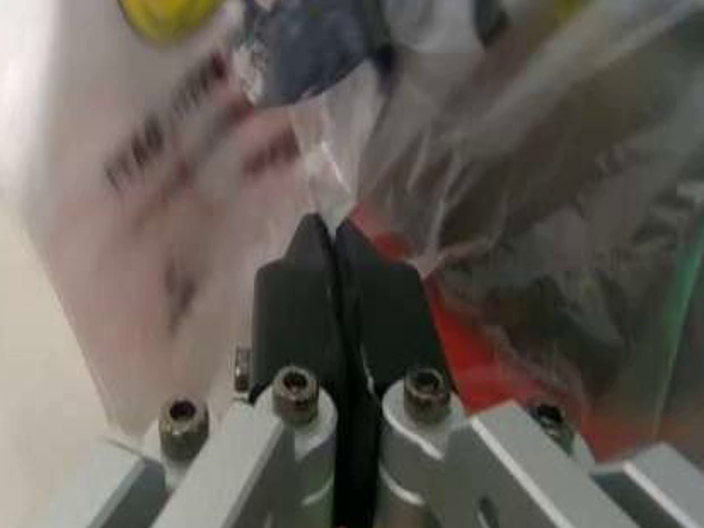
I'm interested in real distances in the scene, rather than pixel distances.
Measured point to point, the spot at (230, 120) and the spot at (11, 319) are 17.3 cm apart.
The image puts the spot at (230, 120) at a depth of 38.1 cm.
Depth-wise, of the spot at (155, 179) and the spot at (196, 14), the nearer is the spot at (155, 179).
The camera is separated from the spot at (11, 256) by 31.2 cm.
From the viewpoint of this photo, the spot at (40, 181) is 23.9 cm away.
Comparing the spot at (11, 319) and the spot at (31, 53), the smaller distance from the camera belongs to the spot at (31, 53).
